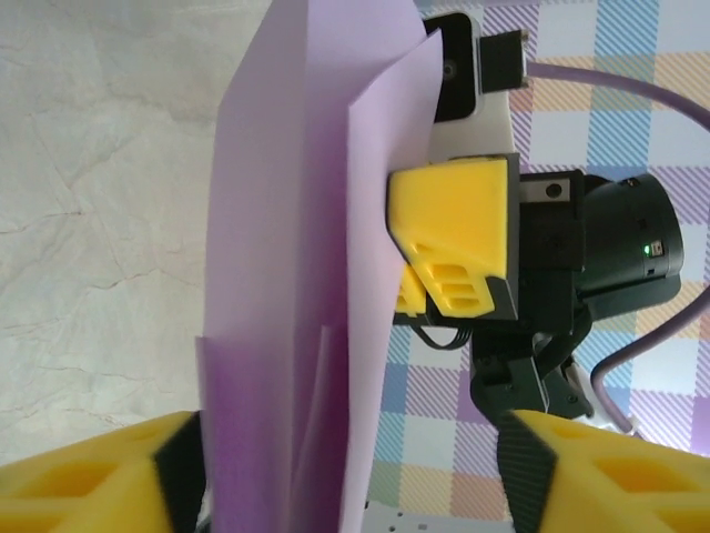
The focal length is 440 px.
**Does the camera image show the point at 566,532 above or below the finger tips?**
below

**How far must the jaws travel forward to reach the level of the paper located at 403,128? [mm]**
around 51 millimeters

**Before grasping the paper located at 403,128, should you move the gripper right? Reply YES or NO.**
YES

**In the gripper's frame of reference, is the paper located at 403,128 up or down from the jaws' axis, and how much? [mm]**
55 millimeters up

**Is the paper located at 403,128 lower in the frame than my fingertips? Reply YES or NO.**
NO

